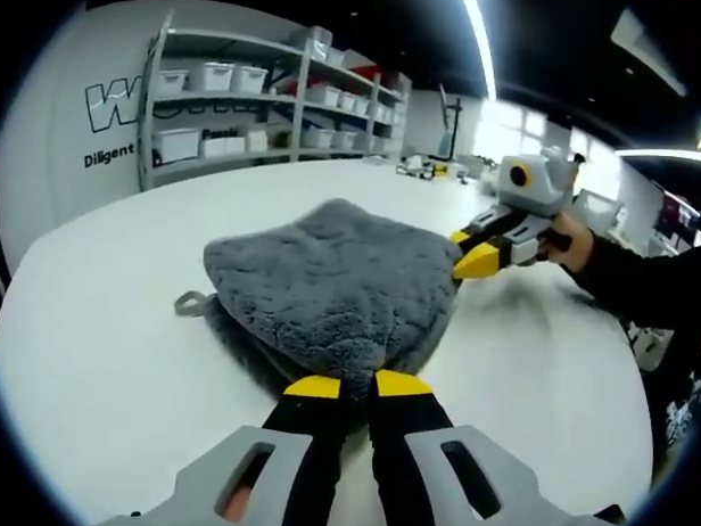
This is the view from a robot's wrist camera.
I'd like the distance from the camera to the spot at 239,177.
Around 676 millimeters.
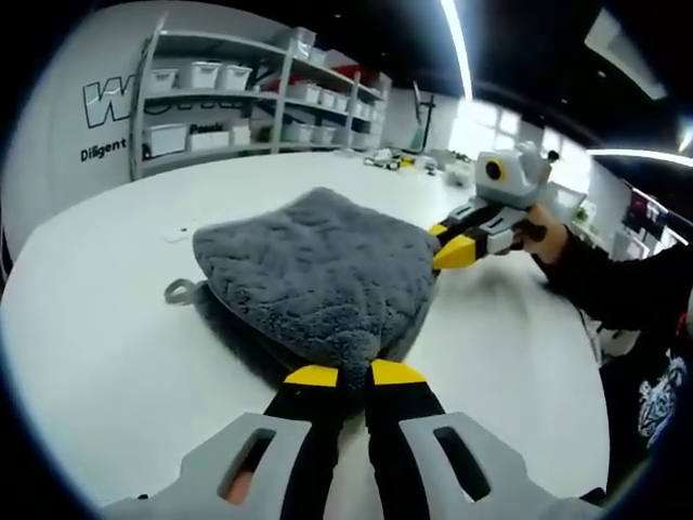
I'd like the distance from the camera to the spot at 361,345.
Around 111 millimeters.
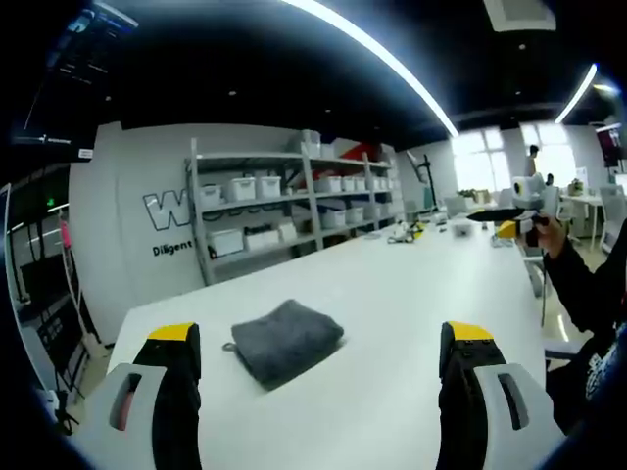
I'd like the distance from the camera to the spot at 297,253.
Around 3310 millimeters.
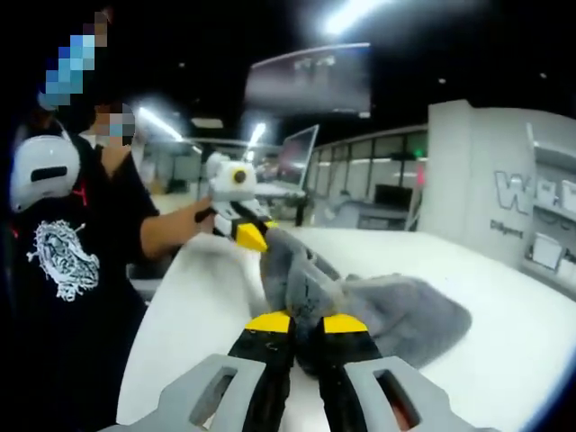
I'd like the distance from the camera to the spot at 422,192.
Around 2305 millimeters.
